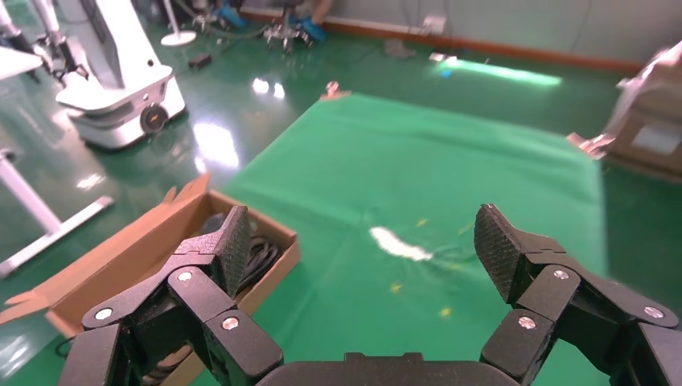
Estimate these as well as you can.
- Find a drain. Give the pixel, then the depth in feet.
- Not visible
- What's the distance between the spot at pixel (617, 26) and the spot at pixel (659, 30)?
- About 0.7 ft
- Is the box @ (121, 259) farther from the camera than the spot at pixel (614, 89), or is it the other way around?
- The spot at pixel (614, 89)
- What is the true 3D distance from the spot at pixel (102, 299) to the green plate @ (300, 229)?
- Not in frame
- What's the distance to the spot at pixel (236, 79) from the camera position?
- About 9.0 ft
